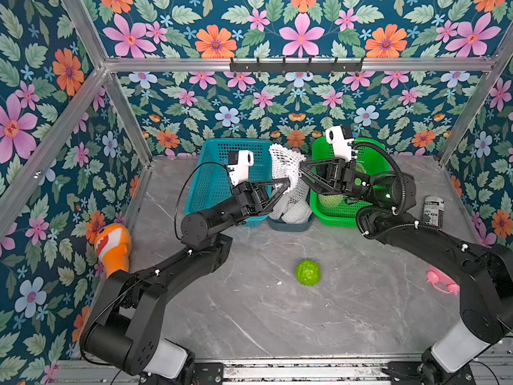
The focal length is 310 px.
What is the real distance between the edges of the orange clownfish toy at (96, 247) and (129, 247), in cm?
10.3
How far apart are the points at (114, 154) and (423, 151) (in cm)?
116.1
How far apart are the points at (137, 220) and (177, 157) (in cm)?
31.6
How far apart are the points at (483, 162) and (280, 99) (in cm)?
71.5
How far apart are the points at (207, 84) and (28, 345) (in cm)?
82.8
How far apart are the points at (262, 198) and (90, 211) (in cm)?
61.2
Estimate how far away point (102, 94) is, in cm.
98.8
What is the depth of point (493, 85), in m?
0.983
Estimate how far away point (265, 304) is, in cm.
87.4
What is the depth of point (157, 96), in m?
1.044
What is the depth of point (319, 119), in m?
1.136
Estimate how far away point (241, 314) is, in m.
0.857
